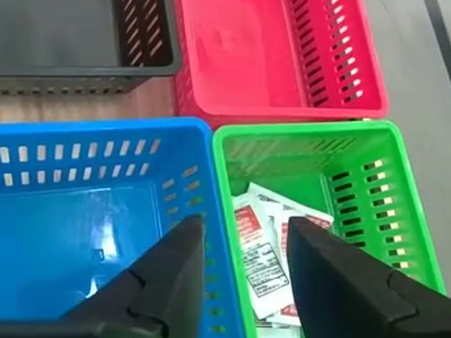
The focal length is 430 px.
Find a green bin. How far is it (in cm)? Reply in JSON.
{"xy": [334, 165], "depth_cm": 25.7}
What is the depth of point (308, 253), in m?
0.089
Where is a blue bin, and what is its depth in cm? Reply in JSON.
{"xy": [49, 199], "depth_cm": 21.0}
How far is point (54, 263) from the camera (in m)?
0.203
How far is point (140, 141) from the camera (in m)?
0.189
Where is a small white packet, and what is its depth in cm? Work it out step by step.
Pixel: (271, 293)
Edges: (250, 194), (274, 312)
Span in the image = √((274 - 250)² + (312 - 194)²) = 120 px
Physical span ≈ 6.3 cm
Distance = focal length · physical span / span in the image = 430 · 6.3 / 120 = 22.6 cm
